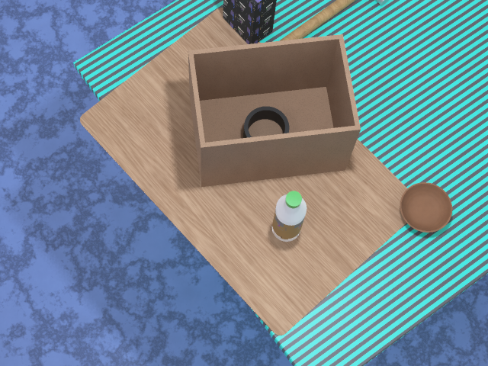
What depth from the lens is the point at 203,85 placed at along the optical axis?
80.70 inches

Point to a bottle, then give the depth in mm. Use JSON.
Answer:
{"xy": [289, 216], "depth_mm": 1891}

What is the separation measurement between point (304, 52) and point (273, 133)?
0.208 meters

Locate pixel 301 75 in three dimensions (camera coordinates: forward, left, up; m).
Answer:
(2.066, -0.118, 0.222)

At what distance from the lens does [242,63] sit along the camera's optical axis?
1.978 m

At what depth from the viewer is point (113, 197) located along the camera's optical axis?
285.2 cm

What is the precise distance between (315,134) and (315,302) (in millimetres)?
346

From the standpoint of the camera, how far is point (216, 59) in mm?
1947

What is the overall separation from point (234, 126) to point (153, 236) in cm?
80.1

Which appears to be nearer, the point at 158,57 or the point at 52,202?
the point at 158,57

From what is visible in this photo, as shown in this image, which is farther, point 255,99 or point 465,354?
point 465,354

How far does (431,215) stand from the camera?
2.049 meters

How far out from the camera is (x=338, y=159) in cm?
201.2

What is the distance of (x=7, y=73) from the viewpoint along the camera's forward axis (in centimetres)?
296.8

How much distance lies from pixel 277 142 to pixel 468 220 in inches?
18.20

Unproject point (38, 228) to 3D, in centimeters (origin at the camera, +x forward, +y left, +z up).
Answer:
(281.4, 57.5, -12.7)

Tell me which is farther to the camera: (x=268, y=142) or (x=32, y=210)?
(x=32, y=210)

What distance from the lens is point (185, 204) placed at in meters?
2.042
